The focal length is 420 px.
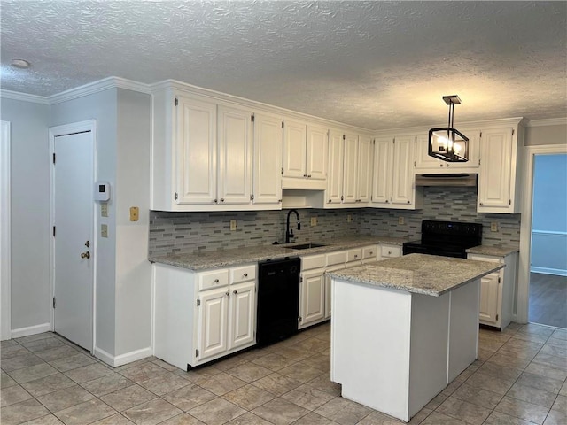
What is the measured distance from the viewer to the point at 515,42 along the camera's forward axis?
91.0 inches

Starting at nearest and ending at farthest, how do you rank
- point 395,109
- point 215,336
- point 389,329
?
point 389,329 < point 215,336 < point 395,109

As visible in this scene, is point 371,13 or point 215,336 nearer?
point 371,13

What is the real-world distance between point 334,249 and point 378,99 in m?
1.72

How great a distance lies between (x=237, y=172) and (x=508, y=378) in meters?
2.86

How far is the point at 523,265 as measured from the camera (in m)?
4.85

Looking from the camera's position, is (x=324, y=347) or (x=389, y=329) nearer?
(x=389, y=329)

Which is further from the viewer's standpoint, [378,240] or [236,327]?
[378,240]

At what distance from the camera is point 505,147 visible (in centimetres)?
462

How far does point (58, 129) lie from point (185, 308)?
2.17 m

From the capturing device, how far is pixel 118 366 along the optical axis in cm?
343

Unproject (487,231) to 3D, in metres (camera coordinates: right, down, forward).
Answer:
(2.47, 0.23, 5.09)

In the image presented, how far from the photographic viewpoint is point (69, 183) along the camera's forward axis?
3.94 metres

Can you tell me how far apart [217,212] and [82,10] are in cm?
242

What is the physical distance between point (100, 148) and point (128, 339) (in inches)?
63.7

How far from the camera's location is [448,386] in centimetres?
320

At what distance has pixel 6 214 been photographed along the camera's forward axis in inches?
155

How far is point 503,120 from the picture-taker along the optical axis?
15.0 feet

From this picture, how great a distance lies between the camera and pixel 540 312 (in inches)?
211

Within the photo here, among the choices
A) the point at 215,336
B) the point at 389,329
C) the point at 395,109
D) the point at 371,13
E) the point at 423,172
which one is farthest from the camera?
the point at 423,172

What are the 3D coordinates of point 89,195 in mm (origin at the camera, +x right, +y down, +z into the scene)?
(-1696, -151, 3691)

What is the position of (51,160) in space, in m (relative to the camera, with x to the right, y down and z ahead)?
(-2.27, -0.51, 4.14)

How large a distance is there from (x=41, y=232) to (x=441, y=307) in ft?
12.2
